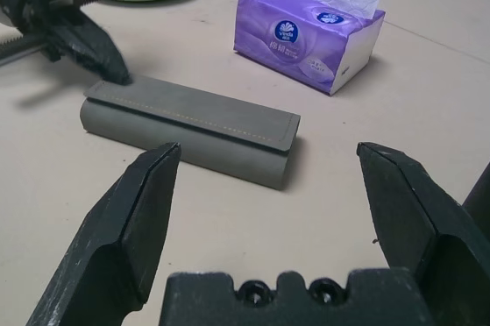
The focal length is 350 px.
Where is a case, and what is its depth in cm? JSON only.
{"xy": [192, 131], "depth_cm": 23.8}
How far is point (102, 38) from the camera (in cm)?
27.4
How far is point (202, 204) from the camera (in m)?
0.215
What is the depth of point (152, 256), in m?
0.096
